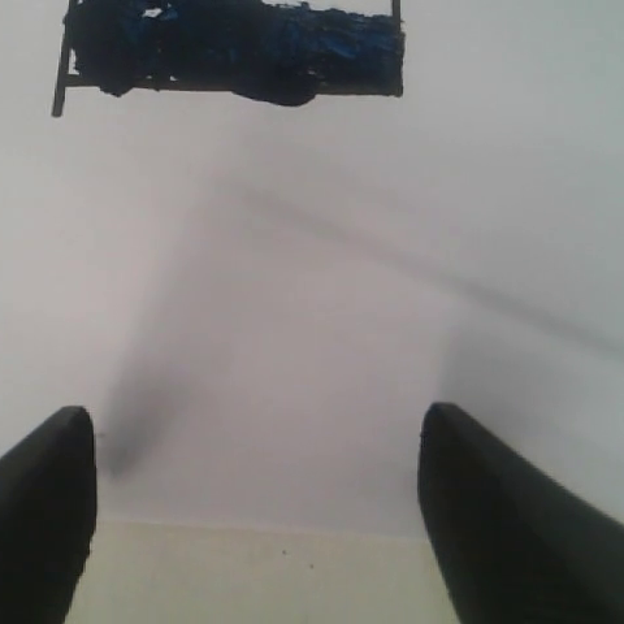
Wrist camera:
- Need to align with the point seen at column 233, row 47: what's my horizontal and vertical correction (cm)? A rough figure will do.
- 1 cm to the left, then 7 cm up
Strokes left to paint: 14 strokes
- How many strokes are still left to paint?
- 14 strokes
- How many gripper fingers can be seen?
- Two
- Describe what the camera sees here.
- A plain white surface, possibly paper, fills most of the view, with soft shadows falling across it. A dark blue, roughly filled-in shape with straight dark edges is at the top, and a pale beige strip runs along the bottom. Two dark, blurry gripper fingers reach in from the lower corners.
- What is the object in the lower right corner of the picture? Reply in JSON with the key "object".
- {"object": "dark gripper finger"}
